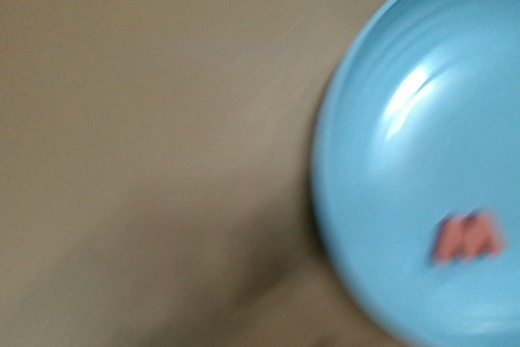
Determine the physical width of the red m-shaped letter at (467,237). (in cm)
2.2 cm
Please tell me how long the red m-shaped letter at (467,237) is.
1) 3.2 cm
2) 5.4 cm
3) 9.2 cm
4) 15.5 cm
1
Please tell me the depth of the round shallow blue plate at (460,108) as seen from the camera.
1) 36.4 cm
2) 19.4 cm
2
